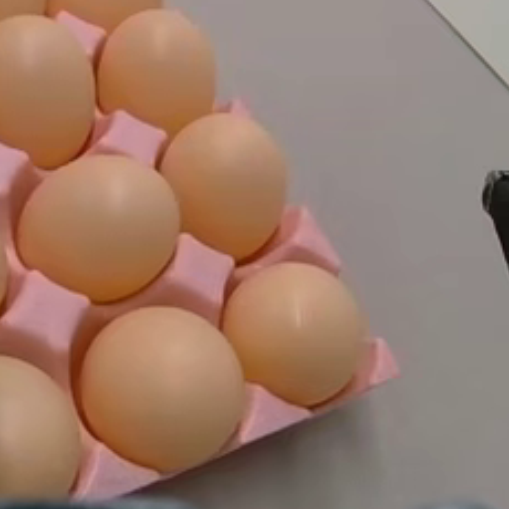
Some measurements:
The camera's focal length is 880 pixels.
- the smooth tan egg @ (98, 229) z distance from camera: 226 mm
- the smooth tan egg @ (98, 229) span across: 40 mm
